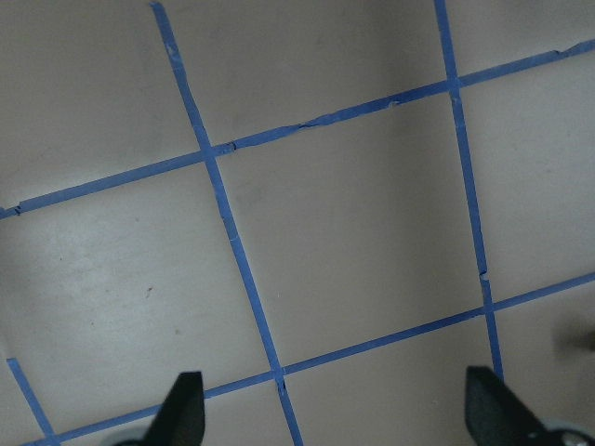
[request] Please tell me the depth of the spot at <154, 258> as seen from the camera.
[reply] About 42 centimetres
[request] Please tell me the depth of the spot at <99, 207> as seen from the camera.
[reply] About 40 centimetres
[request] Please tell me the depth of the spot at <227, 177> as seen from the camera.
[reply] About 41 centimetres
